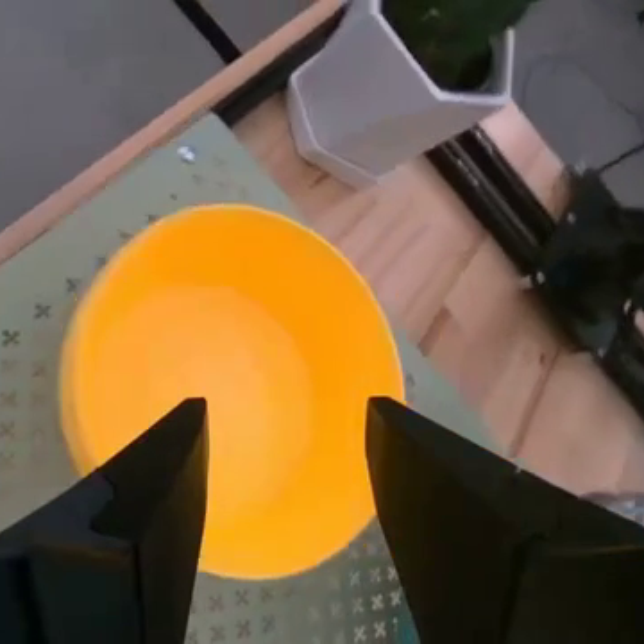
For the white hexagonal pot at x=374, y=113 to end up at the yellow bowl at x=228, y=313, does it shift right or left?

left

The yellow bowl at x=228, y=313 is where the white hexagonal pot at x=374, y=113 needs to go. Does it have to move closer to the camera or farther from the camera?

closer

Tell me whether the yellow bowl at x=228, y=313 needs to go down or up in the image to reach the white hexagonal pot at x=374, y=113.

up

